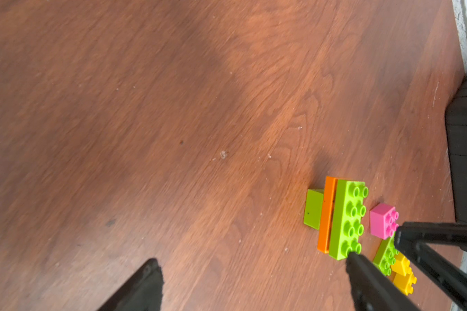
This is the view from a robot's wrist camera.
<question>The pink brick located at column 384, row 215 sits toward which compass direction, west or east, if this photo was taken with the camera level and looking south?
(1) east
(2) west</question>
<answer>(2) west</answer>
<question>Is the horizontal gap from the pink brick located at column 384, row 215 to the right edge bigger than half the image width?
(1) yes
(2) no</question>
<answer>(2) no</answer>
